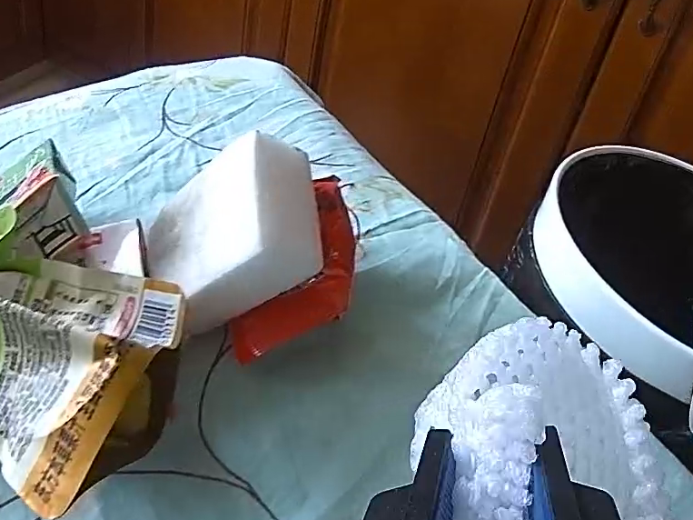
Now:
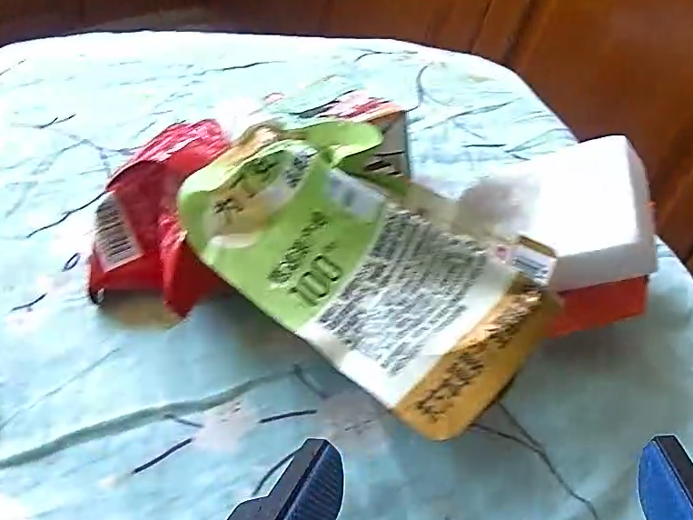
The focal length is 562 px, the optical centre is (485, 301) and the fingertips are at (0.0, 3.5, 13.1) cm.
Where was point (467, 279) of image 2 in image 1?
[65, 352]
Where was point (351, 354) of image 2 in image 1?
[4, 443]
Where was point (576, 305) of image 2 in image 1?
[262, 323]
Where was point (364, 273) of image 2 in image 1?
[6, 364]
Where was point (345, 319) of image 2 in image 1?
out of view
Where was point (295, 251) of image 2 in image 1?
out of view
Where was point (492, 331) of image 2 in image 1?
[81, 403]
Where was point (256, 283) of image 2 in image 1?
out of view
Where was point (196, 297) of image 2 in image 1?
out of view
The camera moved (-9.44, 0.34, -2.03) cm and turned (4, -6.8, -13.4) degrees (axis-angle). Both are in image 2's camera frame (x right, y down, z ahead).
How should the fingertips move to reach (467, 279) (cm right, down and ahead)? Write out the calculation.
Same point in image 1: (65, 352)
Lens distortion: too large to triangulate
Estimated depth ≈ 15.1 cm
Right of the camera = (x - centre x) · depth / focal length = (467 - 485) · 15.1 / 562 = -0.5 cm
Down from the camera = (y - centre y) · depth / focal length = (279 - 301) · 15.1 / 562 = -0.6 cm
Offset = (right, down, depth) - fingertips = (-0.5, -0.6, 15.1) - (0.0, 3.5, 13.1) = (-0.5, -4.1, 2.0) cm
Would closing now pinch that exact spot? no
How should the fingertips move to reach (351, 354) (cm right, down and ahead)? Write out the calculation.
Same point in image 1: (4, 443)
Lens distortion: too large to triangulate
Estimated depth ≈ 14.5 cm
Right of the camera = (x - centre x) · depth / focal length = (351 - 485) · 14.5 / 562 = -3.5 cm
Down from the camera = (y - centre y) · depth / focal length = (354 - 301) · 14.5 / 562 = 1.4 cm
Offset = (right, down, depth) - fingertips = (-3.5, 1.4, 14.5) - (0.0, 3.5, 13.1) = (-3.5, -2.1, 1.4) cm
Would closing now pinch that exact spot? no
